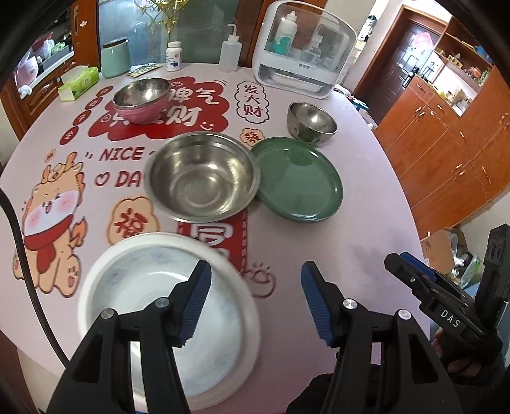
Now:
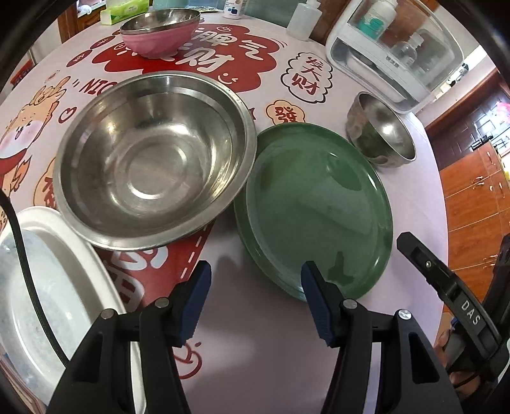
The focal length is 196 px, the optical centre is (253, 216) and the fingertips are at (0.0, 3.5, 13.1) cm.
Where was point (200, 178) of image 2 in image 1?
[230, 186]
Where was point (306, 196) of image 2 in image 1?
[283, 178]
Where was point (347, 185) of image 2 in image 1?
[302, 163]
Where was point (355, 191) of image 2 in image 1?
[309, 165]
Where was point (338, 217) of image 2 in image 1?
[304, 182]
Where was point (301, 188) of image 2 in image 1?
[278, 175]
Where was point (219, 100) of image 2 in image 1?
[223, 143]
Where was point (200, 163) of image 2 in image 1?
[227, 180]
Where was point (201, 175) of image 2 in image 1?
[230, 185]
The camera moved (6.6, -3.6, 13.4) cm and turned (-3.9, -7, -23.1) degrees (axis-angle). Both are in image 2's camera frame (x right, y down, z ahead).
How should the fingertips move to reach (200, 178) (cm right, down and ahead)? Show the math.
Match in image 1: (230, 186)
Lens distortion: small
Corrected for the turn = (230, 186) rotated by (3.9, 7, 23.1) degrees = (270, 171)
Disparity in x = 270 - 200 = 70 px
Pixels from centre = 270 - 253 = 17 px
Depth = (focal length × move right - pixels from centre × move ahead) / disparity = (196 × 6.6 - 17 × 13.4) / 70 = (1293.6 - 227.8) / 70 = 1065.8 / 70 = 15.2 cm
Right of the camera = (x - centre x) × depth / focal length = (200 - 253) × 15.2 / 196 = -4.1 cm
Down from the camera = (y - centre y) × depth / focal length = (178 - 216) × 15.2 / 196 = -2.9 cm
From the fingertips = (right, down, depth) - fingertips = (-4.1, -2.9, 15.2) - (0.0, 3.5, 13.1) = (-4.1, -6.4, 2.1) cm
Would the fingertips close on that exact spot? no
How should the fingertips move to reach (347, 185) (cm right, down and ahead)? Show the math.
Match in image 1: (302, 163)
Lens distortion: too large to triangulate
Estimated depth ≈ 18.6 cm
Right of the camera ≈ 9.8 cm
Down from the camera ≈ -3.2 cm
From the fingertips = (right, down, depth) - fingertips = (9.8, -3.2, 18.6) - (0.0, 3.5, 13.1) = (9.8, -6.7, 5.5) cm
Would the fingertips close on that exact spot? no
